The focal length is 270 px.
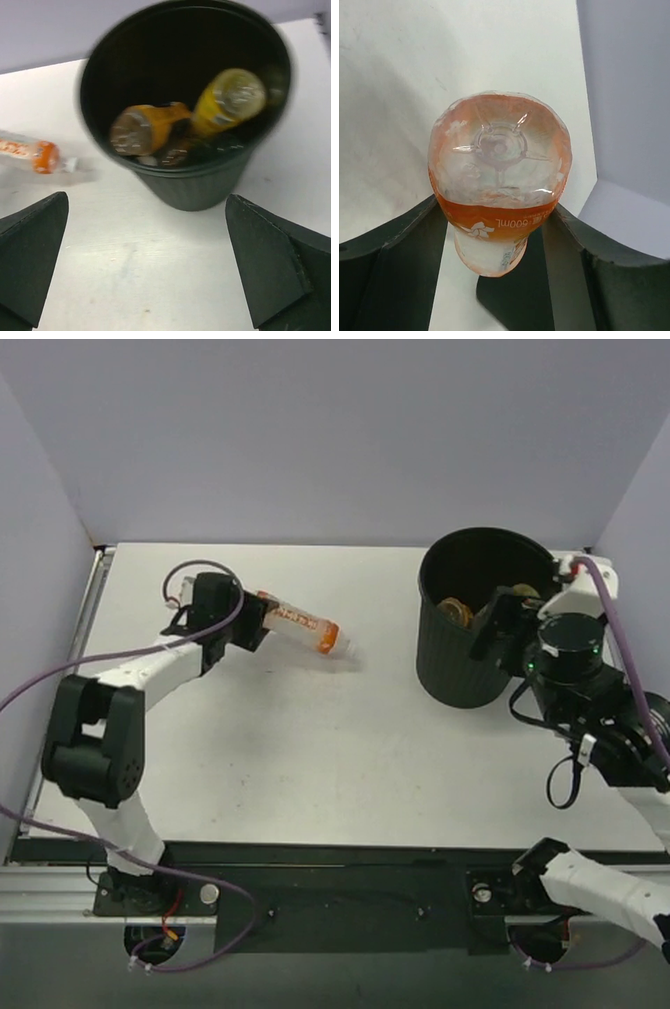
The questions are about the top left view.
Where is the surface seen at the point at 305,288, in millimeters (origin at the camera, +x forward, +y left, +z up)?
(76, -38, -34)

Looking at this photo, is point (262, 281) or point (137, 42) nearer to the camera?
point (262, 281)

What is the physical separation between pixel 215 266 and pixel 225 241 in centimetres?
4.6

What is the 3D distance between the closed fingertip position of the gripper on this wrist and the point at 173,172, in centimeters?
9.9

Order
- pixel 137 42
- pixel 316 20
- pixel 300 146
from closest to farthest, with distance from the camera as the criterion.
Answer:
pixel 137 42 → pixel 300 146 → pixel 316 20

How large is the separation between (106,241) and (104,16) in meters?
0.485

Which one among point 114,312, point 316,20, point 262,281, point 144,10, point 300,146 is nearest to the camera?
point 262,281

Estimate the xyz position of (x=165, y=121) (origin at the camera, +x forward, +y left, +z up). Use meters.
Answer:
(0.362, 0.001, 0.059)

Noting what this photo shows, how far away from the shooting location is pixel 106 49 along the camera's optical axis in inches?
13.20

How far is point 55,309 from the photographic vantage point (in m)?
0.468

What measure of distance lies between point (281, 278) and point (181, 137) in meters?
0.350

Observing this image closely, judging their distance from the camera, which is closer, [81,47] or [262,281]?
[262,281]

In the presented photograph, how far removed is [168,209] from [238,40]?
303mm

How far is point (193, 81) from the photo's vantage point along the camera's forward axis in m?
0.448

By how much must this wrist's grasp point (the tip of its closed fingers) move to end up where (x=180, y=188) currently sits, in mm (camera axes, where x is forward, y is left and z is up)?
(169, -28, -9)

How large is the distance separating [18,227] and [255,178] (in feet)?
1.538

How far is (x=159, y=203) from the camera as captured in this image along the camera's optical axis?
0.516 meters

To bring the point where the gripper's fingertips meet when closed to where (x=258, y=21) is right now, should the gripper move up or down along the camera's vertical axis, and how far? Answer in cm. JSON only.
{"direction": "up", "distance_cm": 18.0}

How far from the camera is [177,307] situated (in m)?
0.446

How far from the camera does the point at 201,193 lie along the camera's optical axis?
1.167ft

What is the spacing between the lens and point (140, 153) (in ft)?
1.102

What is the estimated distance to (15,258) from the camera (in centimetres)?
8.9

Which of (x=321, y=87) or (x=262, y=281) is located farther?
(x=321, y=87)

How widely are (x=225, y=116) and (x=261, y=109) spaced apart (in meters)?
0.046

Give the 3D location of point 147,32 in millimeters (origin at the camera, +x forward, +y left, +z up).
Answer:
(359, 24, 177)

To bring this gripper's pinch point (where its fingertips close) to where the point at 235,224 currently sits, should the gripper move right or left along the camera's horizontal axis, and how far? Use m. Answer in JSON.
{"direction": "right", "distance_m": 0.045}

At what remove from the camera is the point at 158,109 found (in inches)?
14.44
